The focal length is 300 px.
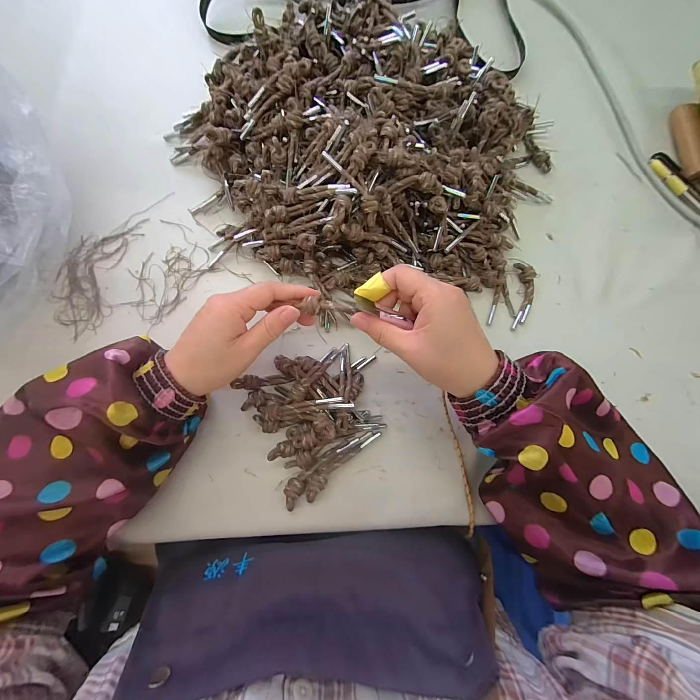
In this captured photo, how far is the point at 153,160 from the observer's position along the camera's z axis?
0.468m

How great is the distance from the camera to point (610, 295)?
1.160 ft

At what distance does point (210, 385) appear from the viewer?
0.235 meters

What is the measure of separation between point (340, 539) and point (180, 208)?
0.401 metres

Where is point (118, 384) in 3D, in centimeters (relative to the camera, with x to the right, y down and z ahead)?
(-15.7, 2.3, 20.5)

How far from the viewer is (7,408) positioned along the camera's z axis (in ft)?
0.716

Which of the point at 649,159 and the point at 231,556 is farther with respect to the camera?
the point at 649,159

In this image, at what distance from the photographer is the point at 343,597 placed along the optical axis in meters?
0.234

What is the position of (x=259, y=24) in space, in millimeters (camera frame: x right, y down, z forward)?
(-94, -338, 316)

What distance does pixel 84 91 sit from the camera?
41.5 centimetres

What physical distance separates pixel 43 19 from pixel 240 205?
1.438ft

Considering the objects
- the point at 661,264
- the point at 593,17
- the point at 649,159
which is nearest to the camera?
the point at 661,264

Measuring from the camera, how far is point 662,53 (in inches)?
18.87

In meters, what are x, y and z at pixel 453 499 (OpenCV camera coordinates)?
(0.097, 0.140, 0.284)

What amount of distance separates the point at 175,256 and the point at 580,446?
427 mm

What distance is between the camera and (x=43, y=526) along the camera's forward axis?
8.43 inches

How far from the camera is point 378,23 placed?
37.8 centimetres

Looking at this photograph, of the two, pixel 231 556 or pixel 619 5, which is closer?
pixel 231 556

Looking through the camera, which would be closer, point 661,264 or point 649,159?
point 661,264

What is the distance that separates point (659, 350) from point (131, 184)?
0.720 metres

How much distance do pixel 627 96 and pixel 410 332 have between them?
1.843 ft

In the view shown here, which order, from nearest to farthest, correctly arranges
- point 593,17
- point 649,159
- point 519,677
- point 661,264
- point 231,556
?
1. point 519,677
2. point 231,556
3. point 661,264
4. point 649,159
5. point 593,17

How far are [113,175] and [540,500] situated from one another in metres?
0.644
